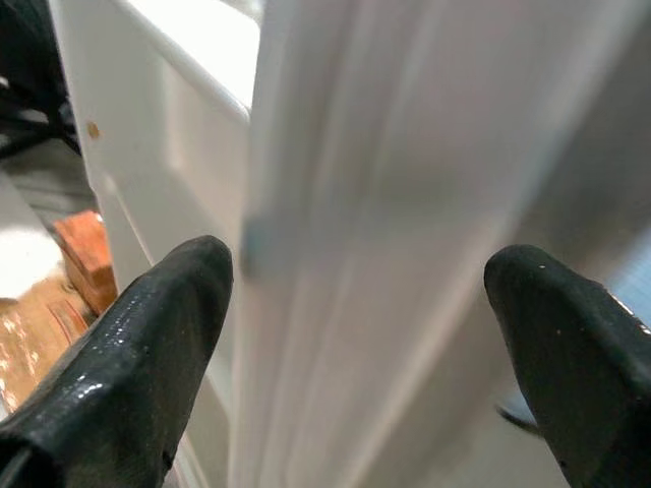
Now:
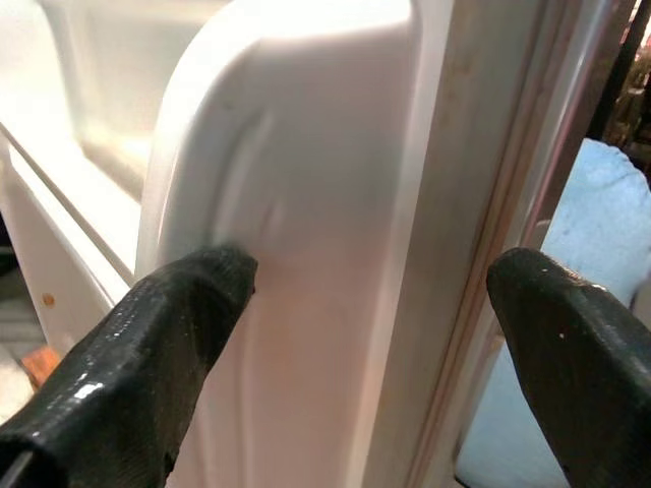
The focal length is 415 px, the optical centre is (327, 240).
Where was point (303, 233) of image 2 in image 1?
out of view
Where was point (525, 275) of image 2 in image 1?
on the gripper
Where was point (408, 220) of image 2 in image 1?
out of view
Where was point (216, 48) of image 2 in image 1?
out of view
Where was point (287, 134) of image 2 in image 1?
out of view
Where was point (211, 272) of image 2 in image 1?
on the gripper
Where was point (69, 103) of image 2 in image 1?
out of view
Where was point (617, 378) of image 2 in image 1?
on the gripper
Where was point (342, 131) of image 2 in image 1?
out of view
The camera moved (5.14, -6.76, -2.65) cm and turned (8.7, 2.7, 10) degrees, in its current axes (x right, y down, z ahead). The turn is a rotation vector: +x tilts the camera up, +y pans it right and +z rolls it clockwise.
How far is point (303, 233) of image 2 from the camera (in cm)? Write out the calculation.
In image 1: out of view, so can't triangulate
Depth ≈ 11.5 cm
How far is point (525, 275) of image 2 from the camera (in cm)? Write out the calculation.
In image 1: it moves with the camera, so can't triangulate
Depth ≈ 8.6 cm
